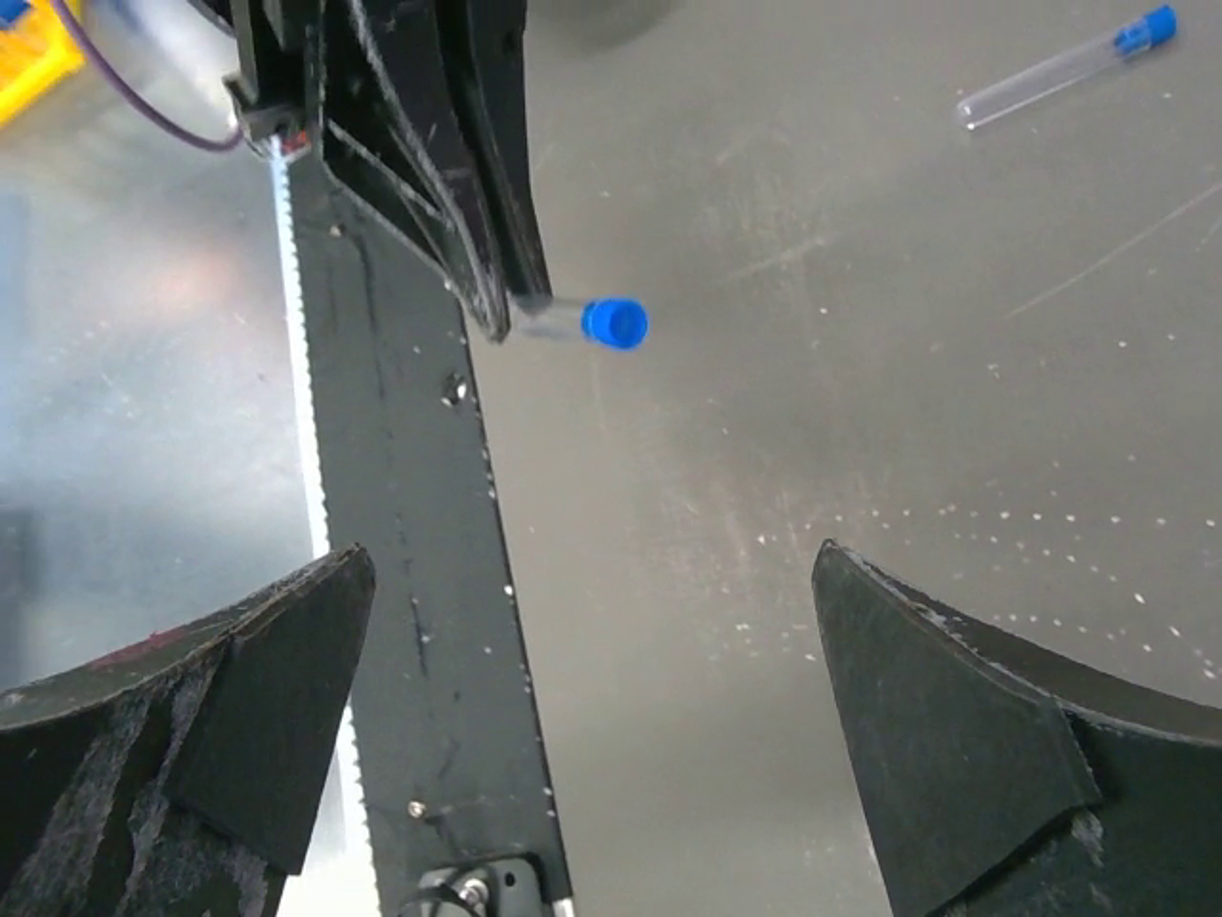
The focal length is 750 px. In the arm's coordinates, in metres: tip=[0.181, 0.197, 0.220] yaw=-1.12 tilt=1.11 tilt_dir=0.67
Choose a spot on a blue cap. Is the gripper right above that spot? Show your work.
Blue cap: at (617, 323)
Where the gripper would land: (776, 592)
Error right in the picture ~ -0.007 m
Error up in the picture ~ 0.062 m
Picture right, in the arm's axes = (cos(yaw), sin(yaw)) = (cos(-1.12), sin(-1.12)) = (0.436, -0.900)
Picture up, in the arm's axes = (-sin(yaw), cos(yaw)) = (0.900, 0.436)
Move = error right * picture right + error up * picture up = -0.007 * (0.436, -0.900) + 0.062 * (0.900, 0.436) = (0.053, 0.033) m
Goal = tip + move = (0.181, 0.197) + (0.053, 0.033) = (0.234, 0.230) m
Length of the move = sqrt(0.053**2 + 0.033**2) = 0.062 m
Lined up (within 0.02 m)? 0.062 >= 0.02, so no
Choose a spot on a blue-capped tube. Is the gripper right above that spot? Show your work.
Blue-capped tube: at (1100, 56)
Where the gripper would land: (776, 592)
Error right in the picture ~ 0.149 m
Error up in the picture ~ 0.228 m
Picture right, in the arm's axes = (cos(yaw), sin(yaw)) = (cos(-1.12), sin(-1.12)) = (0.436, -0.900)
Picture up, in the arm's axes = (-sin(yaw), cos(yaw)) = (0.900, 0.436)
Move = error right * picture right + error up * picture up = 0.149 * (0.436, -0.900) + 0.228 * (0.900, 0.436) = (0.270, -0.035) m
Goal = tip + move = (0.181, 0.197) + (0.270, -0.035) = (0.451, 0.162) m
Length of the move = sqrt(0.270**2 + (-0.035)**2) = 0.272 m
Lined up (within 0.02 m)? 0.272 >= 0.02, so no
